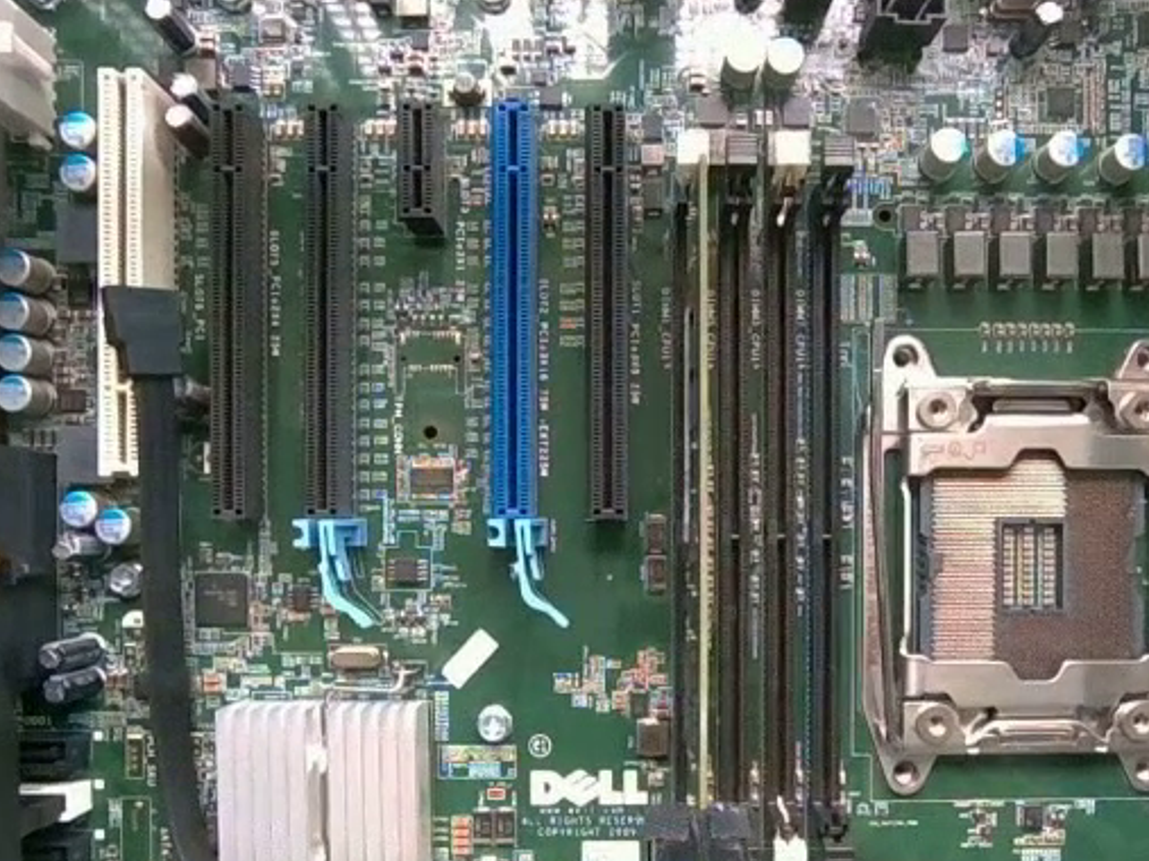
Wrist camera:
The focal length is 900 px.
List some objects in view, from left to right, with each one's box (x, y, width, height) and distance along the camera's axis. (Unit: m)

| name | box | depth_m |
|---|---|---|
| silver cylindrical capacitor | [39, 632, 70, 39] | 0.191 |
| white expansion slot | [97, 68, 80, 408] | 0.184 |
| black expansion slot | [208, 100, 62, 421] | 0.190 |
| black expansion slot | [304, 104, 52, 413] | 0.193 |
| black expansion slot | [397, 102, 52, 138] | 0.192 |
| black expansion slot | [585, 104, 45, 417] | 0.197 |
| silver cylindrical capacitor | [761, 36, 46, 59] | 0.194 |
| silver cylindrical capacitor | [918, 127, 50, 57] | 0.194 |
| silver cylindrical capacitor | [972, 129, 48, 55] | 0.194 |
| silver cylindrical capacitor | [1033, 129, 50, 55] | 0.195 |
| silver cylindrical capacitor | [1097, 134, 52, 54] | 0.195 |

